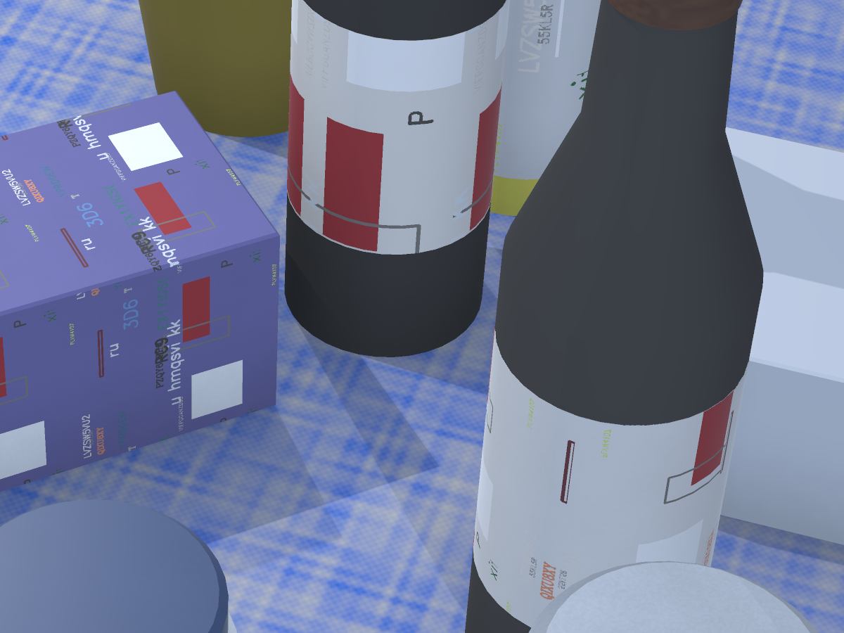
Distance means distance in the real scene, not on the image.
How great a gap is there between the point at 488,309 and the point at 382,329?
1.62 inches

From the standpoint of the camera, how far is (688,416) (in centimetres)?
60.4

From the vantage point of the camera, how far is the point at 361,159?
0.734 m

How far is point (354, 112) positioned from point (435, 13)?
40 millimetres

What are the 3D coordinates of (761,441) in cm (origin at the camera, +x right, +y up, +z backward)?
(9.2, -3.4, -71.9)

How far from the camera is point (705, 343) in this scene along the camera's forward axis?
0.590 meters

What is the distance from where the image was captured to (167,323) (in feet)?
2.368

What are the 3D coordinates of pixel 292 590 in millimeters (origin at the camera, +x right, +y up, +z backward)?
(-35, -73, -712)

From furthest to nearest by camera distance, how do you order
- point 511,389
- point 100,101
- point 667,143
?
point 100,101 > point 511,389 > point 667,143

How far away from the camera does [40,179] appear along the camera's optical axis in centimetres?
73.2

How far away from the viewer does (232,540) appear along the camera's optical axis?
2.377 ft

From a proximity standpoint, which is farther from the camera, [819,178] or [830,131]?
[830,131]

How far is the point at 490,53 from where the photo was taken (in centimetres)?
72.4

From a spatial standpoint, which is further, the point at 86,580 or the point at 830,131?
the point at 830,131

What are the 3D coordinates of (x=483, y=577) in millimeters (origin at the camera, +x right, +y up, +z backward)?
(15, -65, -662)

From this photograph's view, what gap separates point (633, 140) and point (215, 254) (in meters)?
0.180

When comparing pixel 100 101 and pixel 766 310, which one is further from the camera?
pixel 100 101

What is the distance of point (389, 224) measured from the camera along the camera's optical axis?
2.455 ft

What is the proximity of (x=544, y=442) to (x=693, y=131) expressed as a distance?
0.089 m

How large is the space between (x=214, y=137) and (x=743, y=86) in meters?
0.179

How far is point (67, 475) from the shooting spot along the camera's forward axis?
740 millimetres

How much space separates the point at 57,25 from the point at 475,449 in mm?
239

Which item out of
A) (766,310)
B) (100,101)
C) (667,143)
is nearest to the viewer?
(667,143)
